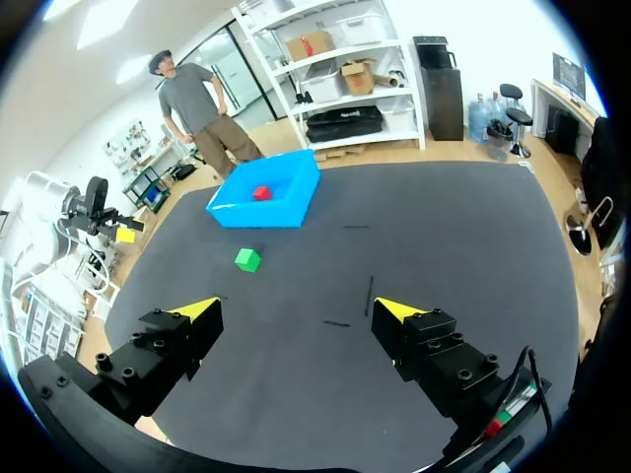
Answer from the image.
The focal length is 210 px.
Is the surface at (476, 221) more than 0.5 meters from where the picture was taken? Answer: no
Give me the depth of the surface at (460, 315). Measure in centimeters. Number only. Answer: 18.7
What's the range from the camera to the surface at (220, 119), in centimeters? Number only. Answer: 129.2
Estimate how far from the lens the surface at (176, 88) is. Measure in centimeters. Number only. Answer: 101.4
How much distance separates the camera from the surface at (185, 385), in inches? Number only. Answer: 9.5
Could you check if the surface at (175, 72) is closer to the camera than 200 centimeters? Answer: yes
